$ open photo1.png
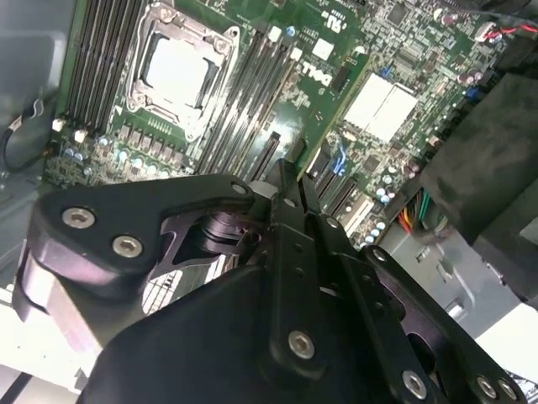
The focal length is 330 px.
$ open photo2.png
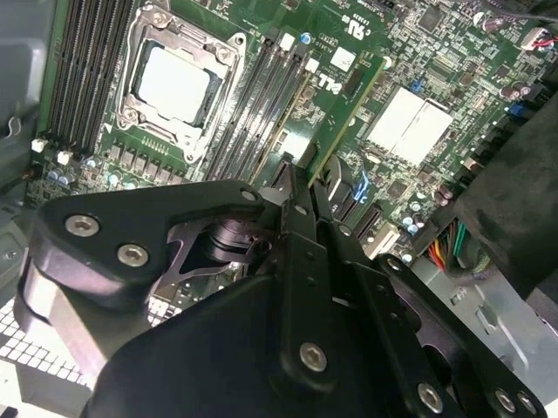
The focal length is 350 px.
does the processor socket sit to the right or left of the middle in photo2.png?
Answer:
Left
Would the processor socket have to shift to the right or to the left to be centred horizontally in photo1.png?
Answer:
Right
